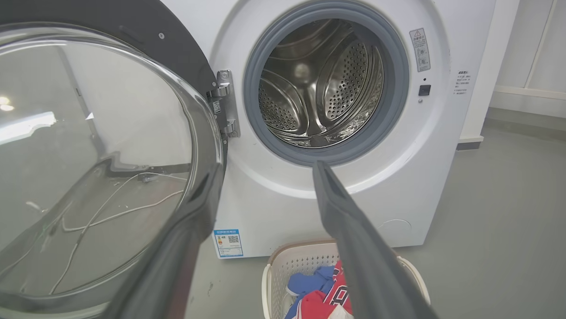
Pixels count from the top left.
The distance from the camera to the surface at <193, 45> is 34.5 cm.
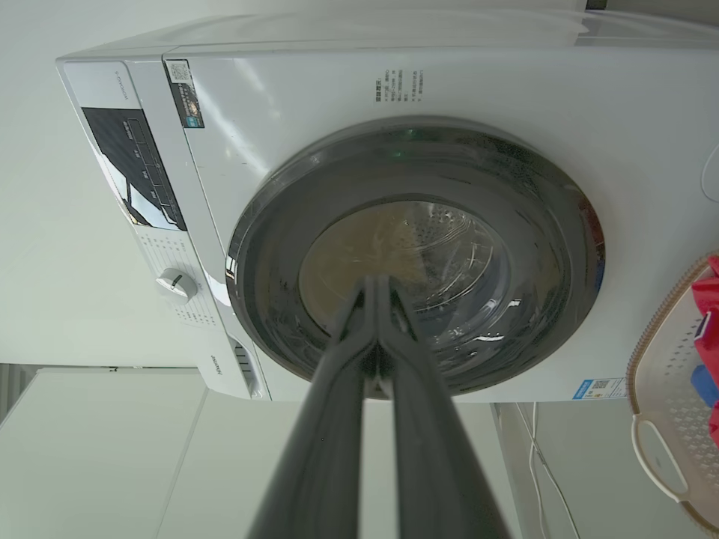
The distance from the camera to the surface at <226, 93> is 36.8 cm.
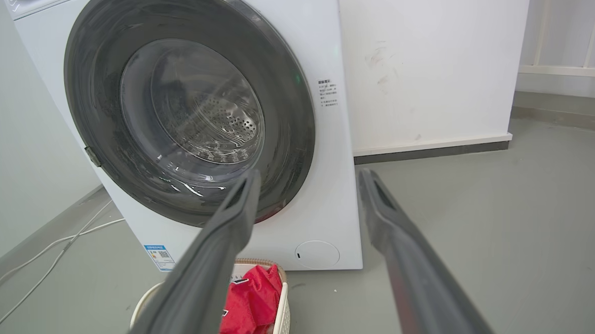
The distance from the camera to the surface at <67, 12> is 42.8 cm.
